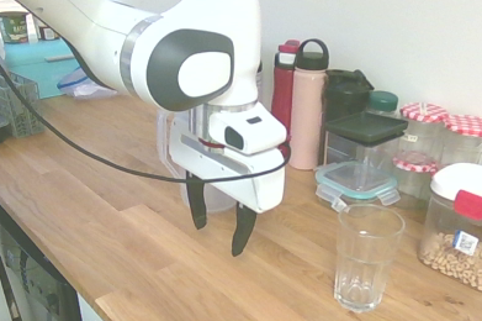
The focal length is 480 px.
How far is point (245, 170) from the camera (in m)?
0.587
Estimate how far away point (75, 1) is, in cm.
49.5
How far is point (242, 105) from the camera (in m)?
0.567
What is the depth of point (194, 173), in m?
0.687
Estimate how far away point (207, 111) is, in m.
0.567
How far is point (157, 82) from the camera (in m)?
0.470
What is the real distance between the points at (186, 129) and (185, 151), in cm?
3.5
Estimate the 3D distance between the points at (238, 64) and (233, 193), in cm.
16.0
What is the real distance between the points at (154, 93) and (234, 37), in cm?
11.3
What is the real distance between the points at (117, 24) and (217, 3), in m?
0.106
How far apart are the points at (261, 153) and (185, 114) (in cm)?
15.6
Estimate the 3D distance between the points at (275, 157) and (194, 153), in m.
0.134
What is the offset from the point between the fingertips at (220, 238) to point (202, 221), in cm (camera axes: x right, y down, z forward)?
-2.7, -2.5, 2.0
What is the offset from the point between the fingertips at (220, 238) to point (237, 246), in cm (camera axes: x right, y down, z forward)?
2.5, 0.7, -4.8
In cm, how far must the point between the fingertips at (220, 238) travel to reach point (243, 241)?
5.7
